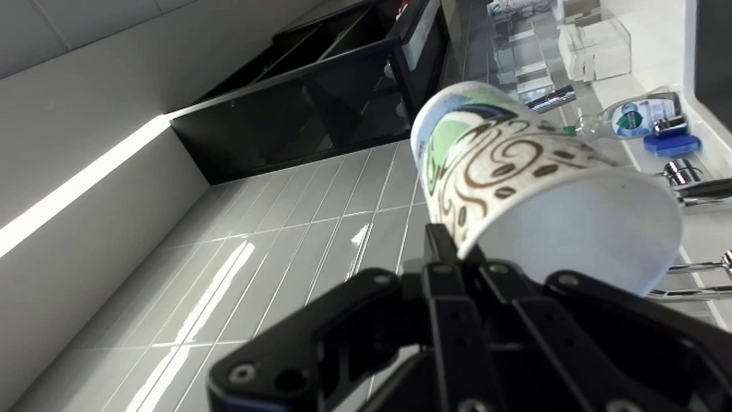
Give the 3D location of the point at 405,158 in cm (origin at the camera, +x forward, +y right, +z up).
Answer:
(135.7, 11.8, 16.0)

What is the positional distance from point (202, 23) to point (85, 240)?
1172 millimetres

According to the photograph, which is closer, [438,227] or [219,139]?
[438,227]

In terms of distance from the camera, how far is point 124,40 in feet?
5.134

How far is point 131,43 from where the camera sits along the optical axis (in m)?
1.583

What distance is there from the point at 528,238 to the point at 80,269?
1462 millimetres

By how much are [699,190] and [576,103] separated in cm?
58.0

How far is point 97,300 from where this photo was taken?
131.8cm

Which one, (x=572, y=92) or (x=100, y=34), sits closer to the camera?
(x=572, y=92)

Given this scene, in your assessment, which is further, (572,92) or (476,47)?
(476,47)

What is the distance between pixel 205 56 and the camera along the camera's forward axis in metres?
1.939

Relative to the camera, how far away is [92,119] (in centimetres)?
139.6

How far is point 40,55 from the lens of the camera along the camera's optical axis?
1.322 m

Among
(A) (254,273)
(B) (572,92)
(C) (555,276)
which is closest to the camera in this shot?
(C) (555,276)

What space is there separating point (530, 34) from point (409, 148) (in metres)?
1.014

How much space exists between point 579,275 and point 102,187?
1.580 meters

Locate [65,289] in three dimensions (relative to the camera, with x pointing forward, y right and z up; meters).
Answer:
(1.236, -0.894, -0.242)

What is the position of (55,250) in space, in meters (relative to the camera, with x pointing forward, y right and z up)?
(1.226, -0.917, -0.125)

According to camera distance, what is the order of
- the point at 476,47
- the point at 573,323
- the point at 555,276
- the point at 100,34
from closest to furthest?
1. the point at 573,323
2. the point at 555,276
3. the point at 100,34
4. the point at 476,47

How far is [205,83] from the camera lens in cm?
191.5

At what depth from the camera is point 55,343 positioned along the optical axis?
3.915ft

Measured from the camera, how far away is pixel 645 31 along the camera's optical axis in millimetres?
1051

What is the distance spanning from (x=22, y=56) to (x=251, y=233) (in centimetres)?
86.5
